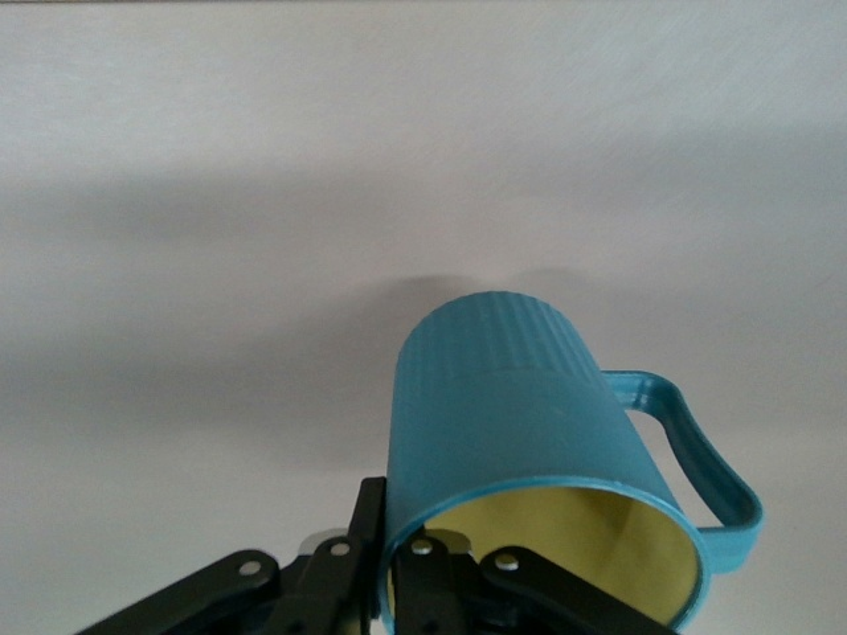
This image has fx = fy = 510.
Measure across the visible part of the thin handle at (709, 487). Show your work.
True size ≈ 7.3 cm
Opposite edges: (644, 371), (747, 555)
Size in the image = sqrt((747 - 644)^2 + (555 - 371)^2) = 211 px
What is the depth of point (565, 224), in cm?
24.0
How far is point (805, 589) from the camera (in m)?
0.314
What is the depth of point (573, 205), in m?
0.238
